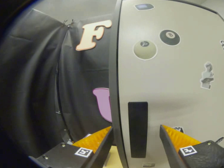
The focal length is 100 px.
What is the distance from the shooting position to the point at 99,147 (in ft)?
0.278

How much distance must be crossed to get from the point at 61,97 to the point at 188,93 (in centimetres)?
83.6

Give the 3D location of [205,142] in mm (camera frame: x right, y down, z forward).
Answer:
(85, 67, 43)

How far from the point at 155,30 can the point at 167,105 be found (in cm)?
17.1

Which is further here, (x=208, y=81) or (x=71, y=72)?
(x=71, y=72)

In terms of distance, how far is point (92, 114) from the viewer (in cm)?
67.8

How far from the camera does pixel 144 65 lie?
15.8 cm

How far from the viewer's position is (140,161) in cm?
14.7

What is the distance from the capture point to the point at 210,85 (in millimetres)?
120

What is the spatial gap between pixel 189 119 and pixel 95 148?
0.566 ft

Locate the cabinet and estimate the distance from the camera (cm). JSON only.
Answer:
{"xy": [183, 97], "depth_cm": 13.7}

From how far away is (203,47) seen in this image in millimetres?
126

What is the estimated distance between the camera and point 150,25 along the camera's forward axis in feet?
0.525

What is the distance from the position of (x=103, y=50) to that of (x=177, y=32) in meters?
0.547

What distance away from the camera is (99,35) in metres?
0.644

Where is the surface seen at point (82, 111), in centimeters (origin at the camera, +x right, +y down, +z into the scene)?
(-23.5, 22.9, 69.9)

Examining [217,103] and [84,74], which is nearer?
[217,103]
